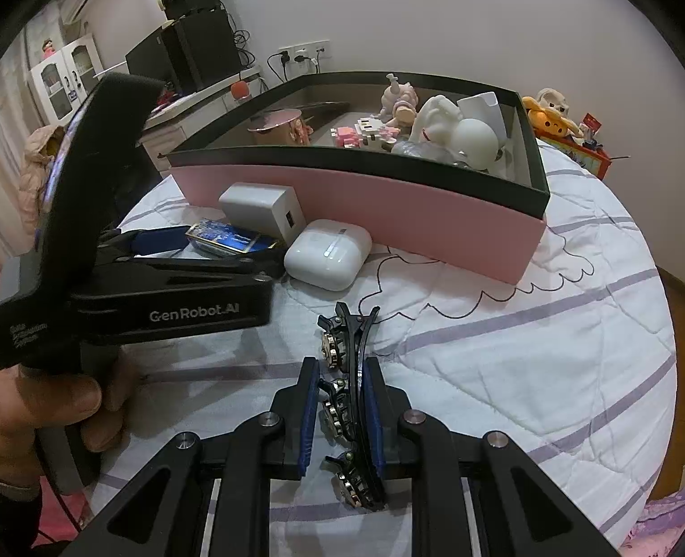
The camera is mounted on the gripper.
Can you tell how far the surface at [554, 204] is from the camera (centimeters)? 17
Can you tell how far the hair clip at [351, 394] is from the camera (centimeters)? 10
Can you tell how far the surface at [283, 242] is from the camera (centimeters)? 17
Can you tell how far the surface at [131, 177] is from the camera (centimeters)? 125
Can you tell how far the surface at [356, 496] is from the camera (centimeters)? 8
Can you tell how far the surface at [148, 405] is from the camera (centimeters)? 11
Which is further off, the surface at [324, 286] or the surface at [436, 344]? surface at [324, 286]
